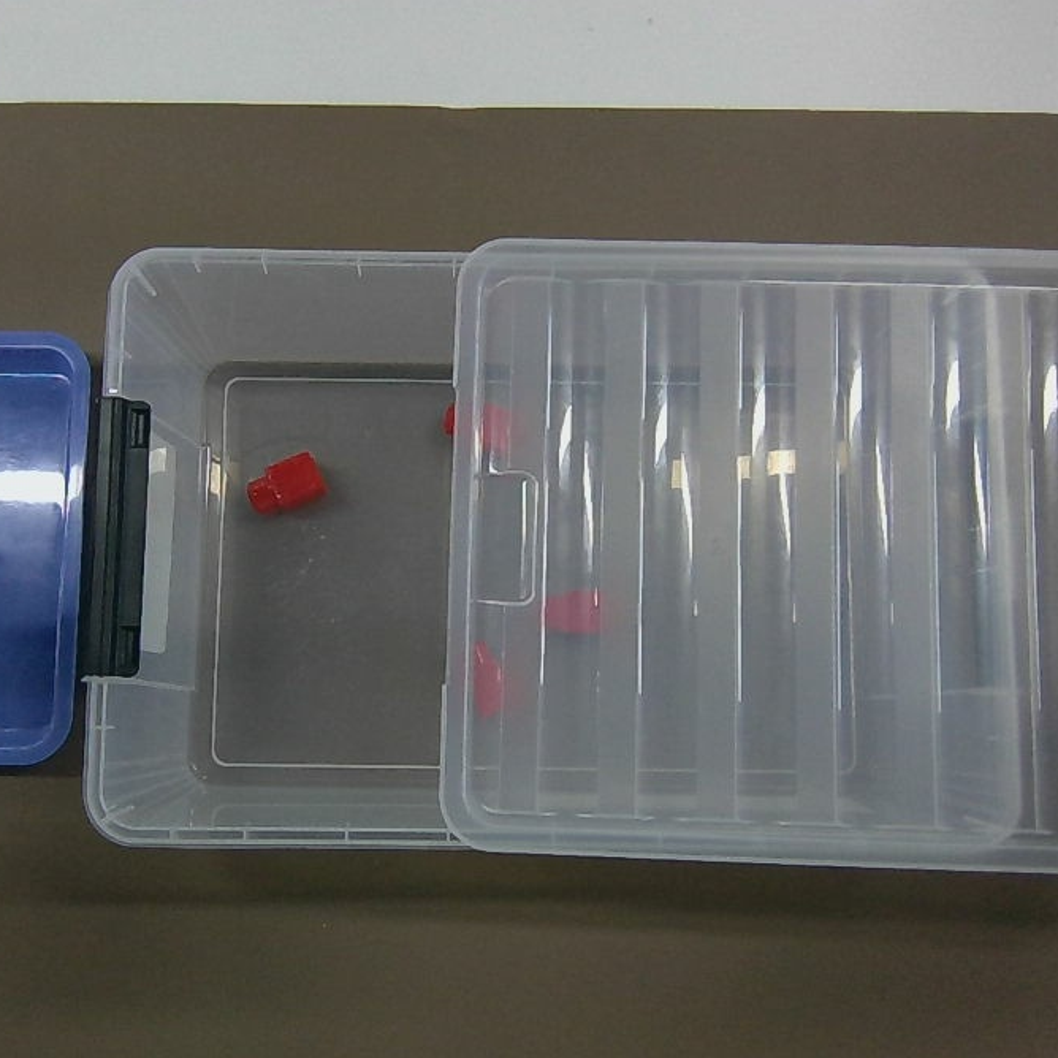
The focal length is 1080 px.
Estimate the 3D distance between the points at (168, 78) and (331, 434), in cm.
33.5
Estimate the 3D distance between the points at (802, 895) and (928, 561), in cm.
29.9
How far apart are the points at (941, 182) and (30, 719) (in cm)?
84.7
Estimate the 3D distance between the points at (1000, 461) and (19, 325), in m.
0.733
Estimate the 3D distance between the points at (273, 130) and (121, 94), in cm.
13.1
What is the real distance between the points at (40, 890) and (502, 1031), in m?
0.367
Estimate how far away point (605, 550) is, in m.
0.684
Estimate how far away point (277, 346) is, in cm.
87.9
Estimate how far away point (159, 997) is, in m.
0.818
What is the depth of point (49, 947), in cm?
82.2
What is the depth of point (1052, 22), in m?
0.914
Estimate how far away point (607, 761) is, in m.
0.670
